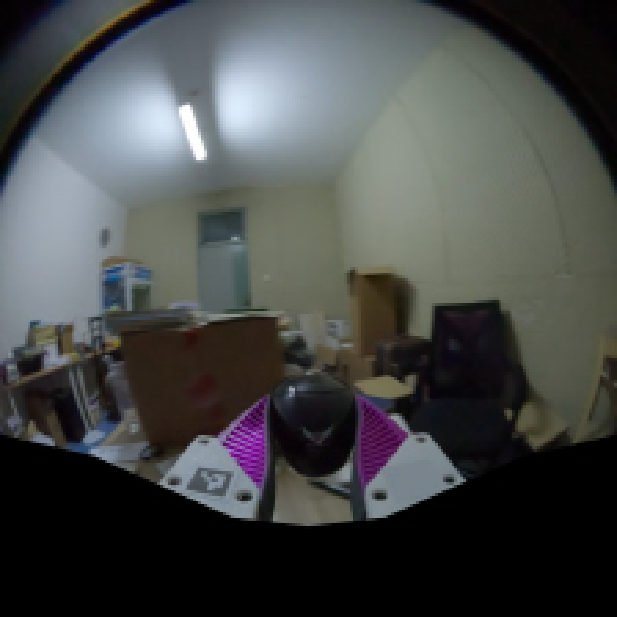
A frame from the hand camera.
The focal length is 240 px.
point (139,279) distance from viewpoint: 3.01 m
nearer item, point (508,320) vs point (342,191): point (508,320)
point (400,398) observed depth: 1.35 m
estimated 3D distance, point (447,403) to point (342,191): 3.51 m
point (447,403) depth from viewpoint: 1.07 m
